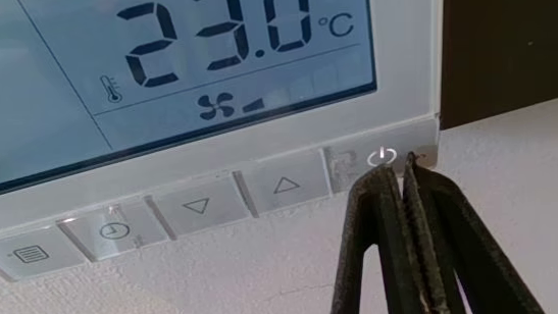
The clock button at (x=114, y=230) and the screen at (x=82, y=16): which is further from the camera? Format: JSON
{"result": "clock button"}
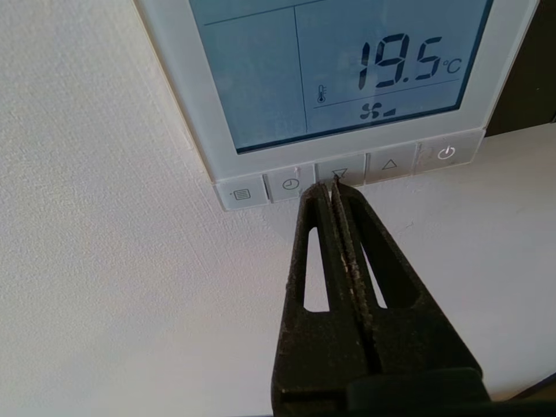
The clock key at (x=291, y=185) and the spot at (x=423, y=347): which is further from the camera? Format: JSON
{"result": "clock key at (x=291, y=185)"}
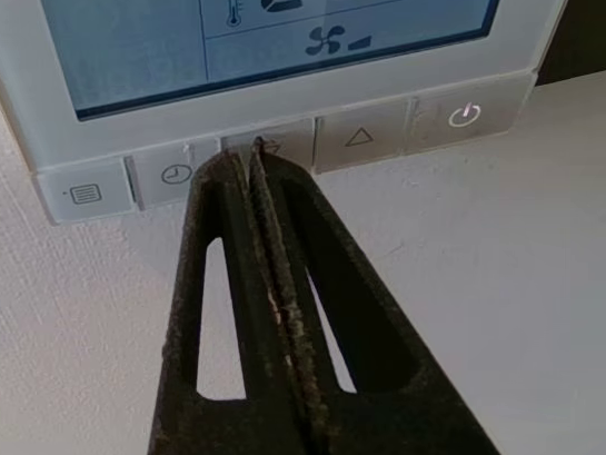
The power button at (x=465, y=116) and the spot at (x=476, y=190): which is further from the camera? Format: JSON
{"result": "spot at (x=476, y=190)"}
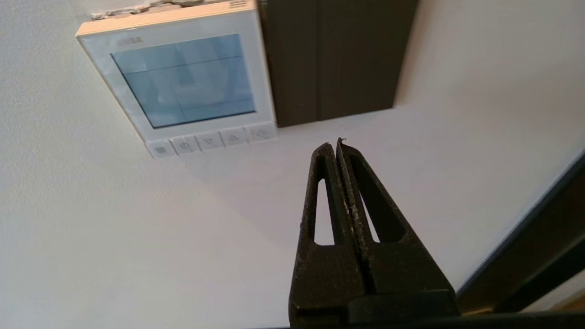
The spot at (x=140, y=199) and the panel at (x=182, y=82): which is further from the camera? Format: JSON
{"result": "spot at (x=140, y=199)"}
